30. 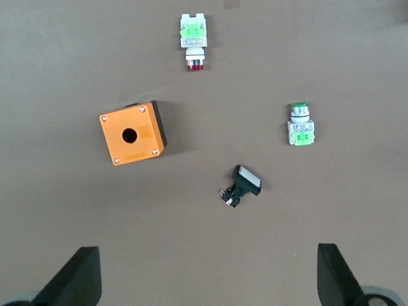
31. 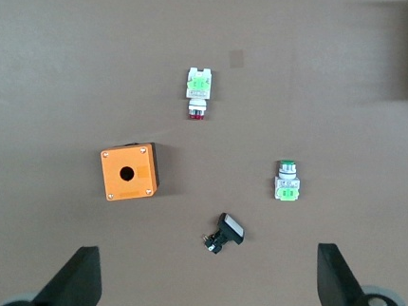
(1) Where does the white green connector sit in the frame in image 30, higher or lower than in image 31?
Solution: Higher.
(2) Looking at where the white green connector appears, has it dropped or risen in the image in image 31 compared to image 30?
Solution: Dropped.
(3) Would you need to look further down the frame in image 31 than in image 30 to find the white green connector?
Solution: Yes.
